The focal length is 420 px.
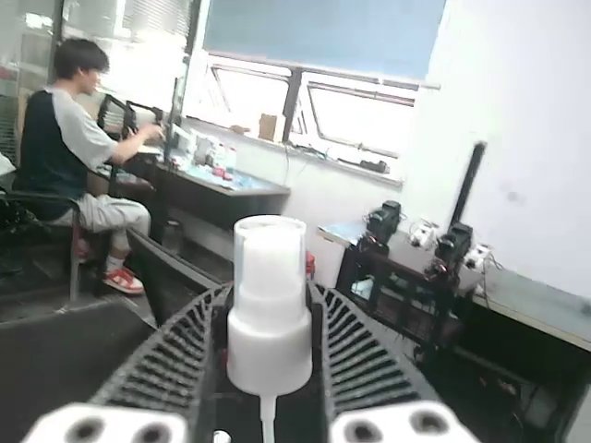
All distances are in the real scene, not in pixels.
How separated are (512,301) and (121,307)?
4.077 ft

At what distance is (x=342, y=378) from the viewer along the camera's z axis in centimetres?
8.7

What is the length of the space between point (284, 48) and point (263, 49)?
155 millimetres

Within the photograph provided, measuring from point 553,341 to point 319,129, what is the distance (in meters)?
1.508

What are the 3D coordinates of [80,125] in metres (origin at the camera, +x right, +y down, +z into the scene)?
(-0.844, -0.378, 1.699)

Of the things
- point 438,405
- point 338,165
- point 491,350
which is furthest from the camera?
point 338,165

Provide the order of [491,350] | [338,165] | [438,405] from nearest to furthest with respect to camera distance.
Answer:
[438,405] → [491,350] → [338,165]

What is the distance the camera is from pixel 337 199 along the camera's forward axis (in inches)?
89.38

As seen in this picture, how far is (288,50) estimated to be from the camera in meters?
2.368

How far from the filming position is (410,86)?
6.667 feet

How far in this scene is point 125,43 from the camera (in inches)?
114.48

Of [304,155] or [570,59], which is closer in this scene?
[570,59]

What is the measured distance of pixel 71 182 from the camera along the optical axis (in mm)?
1793

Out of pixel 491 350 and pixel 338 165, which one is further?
pixel 338 165

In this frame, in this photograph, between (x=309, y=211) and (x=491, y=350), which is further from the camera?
(x=309, y=211)

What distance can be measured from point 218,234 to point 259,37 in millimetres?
1198

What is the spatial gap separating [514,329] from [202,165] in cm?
180.3

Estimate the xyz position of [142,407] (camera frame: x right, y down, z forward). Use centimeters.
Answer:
(-2.8, 3.6, 8.1)

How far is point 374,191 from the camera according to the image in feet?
7.028

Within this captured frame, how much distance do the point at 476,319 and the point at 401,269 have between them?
0.398 m

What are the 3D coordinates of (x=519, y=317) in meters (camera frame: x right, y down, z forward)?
(0.720, 0.309, 1.319)

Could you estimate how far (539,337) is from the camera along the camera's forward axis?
1415mm

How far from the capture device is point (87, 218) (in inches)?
72.84
